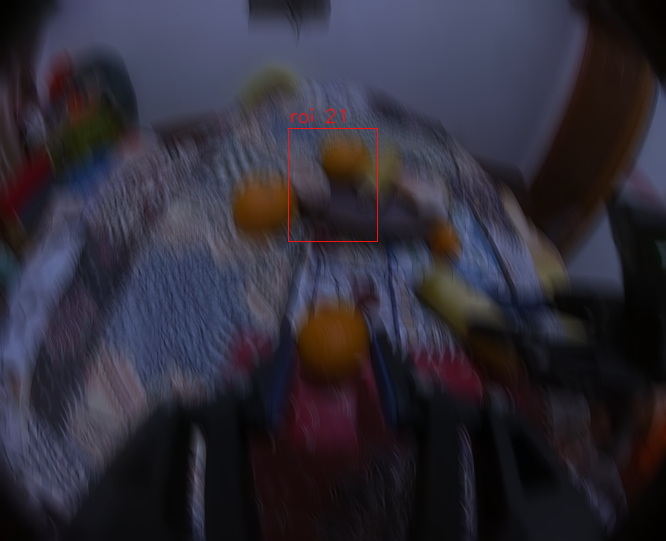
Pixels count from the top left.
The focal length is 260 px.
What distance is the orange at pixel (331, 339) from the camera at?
11 centimetres

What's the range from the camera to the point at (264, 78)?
107 centimetres

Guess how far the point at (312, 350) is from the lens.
11 centimetres

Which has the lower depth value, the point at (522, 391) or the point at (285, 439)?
The point at (285, 439)

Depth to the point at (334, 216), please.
26 centimetres

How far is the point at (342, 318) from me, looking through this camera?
12 centimetres

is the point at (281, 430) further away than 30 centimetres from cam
No

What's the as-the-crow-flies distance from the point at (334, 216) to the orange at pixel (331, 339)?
17 centimetres

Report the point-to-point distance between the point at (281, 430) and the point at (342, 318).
8 centimetres

